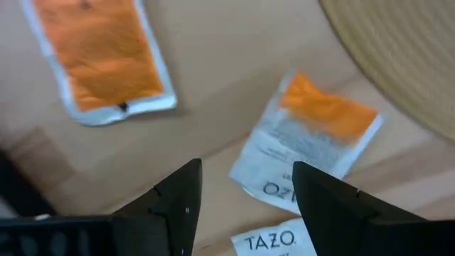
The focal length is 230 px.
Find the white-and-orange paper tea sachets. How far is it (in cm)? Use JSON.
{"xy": [308, 142], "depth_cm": 13.7}
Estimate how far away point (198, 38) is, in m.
0.128
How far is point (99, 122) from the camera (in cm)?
14.3
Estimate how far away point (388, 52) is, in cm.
12.4
